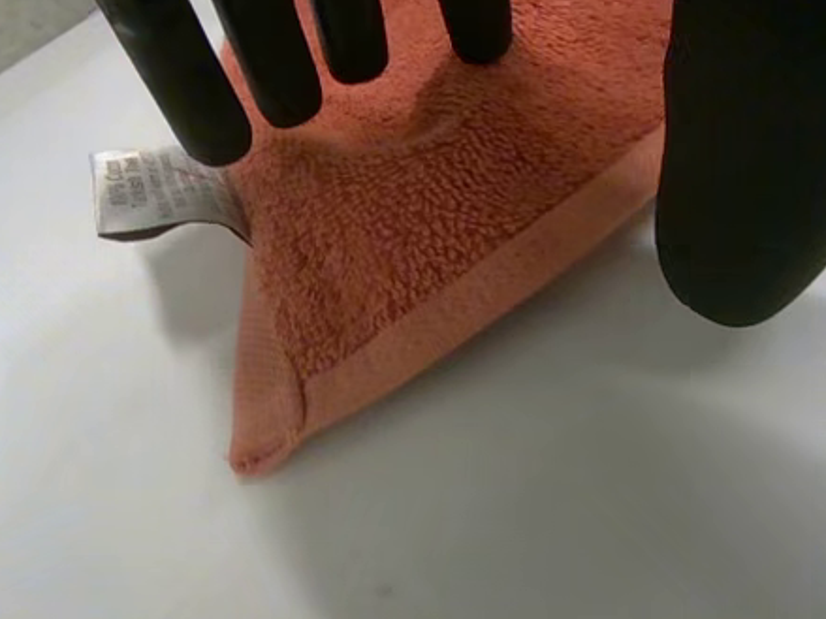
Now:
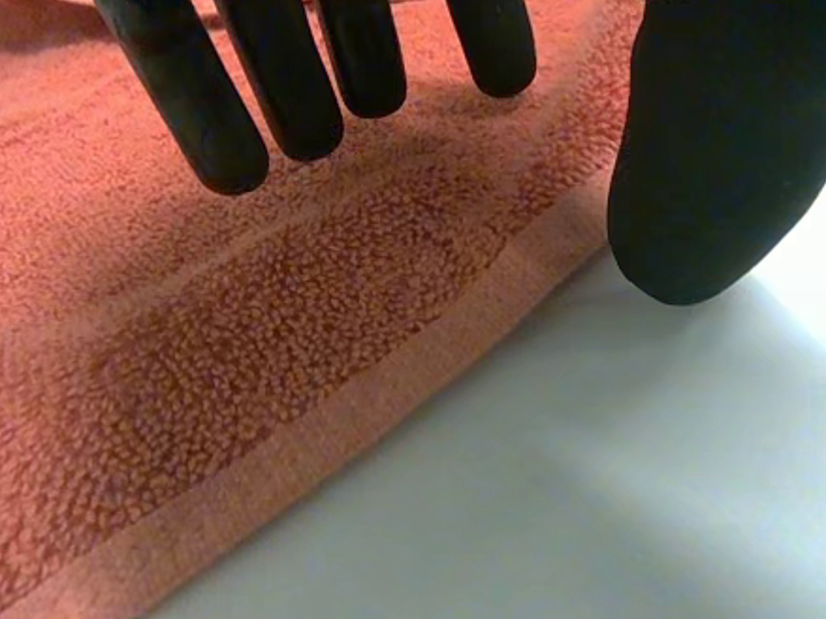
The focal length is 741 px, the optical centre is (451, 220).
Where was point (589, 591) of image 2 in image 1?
out of view
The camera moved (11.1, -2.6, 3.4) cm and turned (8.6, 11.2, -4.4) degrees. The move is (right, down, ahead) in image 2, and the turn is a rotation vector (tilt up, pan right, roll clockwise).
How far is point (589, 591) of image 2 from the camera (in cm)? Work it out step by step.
Same point in image 1: out of view, so can't triangulate
Depth by eye ~ 9.1 cm
